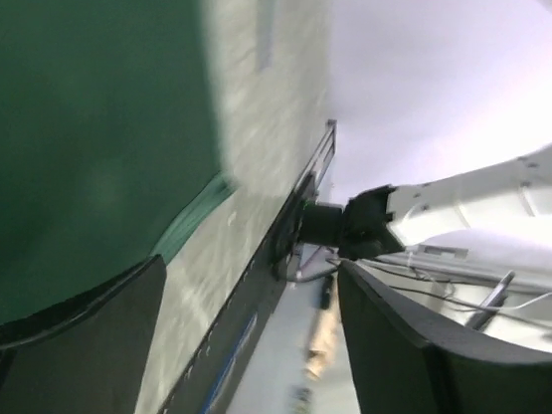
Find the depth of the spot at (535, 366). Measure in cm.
About 4.2 centimetres.
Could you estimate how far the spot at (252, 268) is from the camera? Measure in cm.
About 42.5 centimetres from the camera.
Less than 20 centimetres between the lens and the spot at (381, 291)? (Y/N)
Y
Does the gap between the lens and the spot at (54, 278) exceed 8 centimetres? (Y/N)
Y
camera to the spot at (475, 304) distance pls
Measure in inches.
Roughly 30.1 inches.
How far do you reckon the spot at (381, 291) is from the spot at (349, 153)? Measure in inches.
It's about 28.5 inches.
